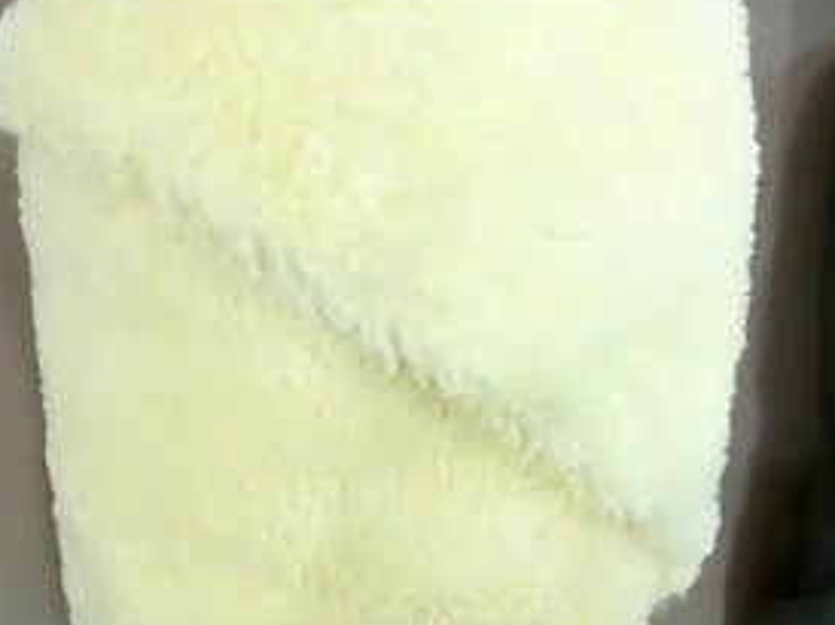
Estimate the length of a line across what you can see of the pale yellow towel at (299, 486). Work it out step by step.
Real size ≈ 6.8 cm
Endpoints: (57, 515), (726, 437)
Apparent size = √((726 - 57)² + (515 - 437)²) = 674 px
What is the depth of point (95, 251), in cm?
9.1
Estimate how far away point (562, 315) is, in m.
0.091
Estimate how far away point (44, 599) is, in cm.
15.9
